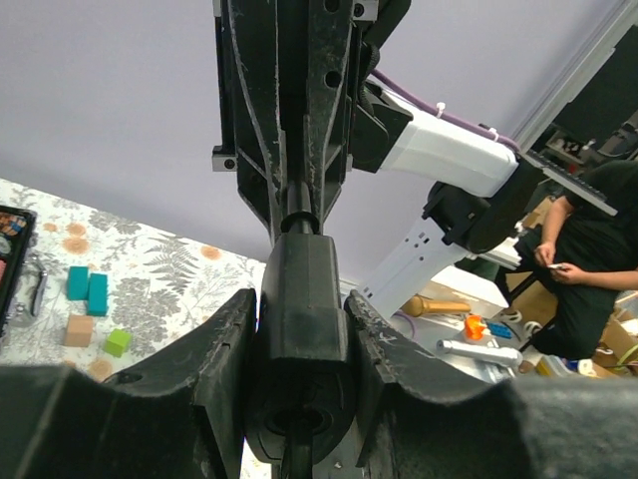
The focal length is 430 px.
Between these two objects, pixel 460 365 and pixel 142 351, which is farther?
pixel 460 365

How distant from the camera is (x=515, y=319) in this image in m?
2.421

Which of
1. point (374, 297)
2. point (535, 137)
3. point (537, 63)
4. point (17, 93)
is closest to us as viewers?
point (374, 297)

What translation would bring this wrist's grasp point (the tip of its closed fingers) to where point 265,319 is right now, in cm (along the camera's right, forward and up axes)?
(-0.7, -3.2, -0.2)

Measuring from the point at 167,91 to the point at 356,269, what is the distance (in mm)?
540

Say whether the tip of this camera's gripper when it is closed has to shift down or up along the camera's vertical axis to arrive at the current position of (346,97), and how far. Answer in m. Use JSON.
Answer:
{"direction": "up", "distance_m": 0.093}

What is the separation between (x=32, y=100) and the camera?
2.257 ft

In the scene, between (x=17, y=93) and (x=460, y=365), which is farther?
(x=460, y=365)

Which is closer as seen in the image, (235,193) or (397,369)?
(397,369)

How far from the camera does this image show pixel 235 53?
19.0 cm

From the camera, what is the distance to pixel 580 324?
6.317ft

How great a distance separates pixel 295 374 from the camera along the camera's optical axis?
0.101 m

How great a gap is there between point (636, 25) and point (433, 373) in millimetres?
993

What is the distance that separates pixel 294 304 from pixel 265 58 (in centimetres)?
12.5

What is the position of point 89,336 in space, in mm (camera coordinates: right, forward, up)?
(-304, 552, -129)

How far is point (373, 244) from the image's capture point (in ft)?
3.110

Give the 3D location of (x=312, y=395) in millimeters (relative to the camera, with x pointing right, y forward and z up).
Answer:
(-2, 103, -38)

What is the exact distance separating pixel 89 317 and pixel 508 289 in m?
2.252

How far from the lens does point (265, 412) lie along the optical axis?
103 mm

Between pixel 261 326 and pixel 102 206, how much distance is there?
0.812 meters

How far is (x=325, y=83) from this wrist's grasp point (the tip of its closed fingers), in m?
0.101

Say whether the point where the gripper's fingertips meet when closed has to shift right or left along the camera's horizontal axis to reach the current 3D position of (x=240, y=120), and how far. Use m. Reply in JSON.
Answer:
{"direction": "left", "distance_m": 0.032}

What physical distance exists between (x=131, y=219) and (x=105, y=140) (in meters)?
0.166

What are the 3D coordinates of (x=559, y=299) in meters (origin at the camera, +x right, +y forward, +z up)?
(1.125, 2.028, -0.283)

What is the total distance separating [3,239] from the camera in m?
0.593

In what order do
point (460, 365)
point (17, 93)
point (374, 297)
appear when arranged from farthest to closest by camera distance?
point (460, 365), point (17, 93), point (374, 297)

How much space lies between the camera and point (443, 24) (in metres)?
0.680
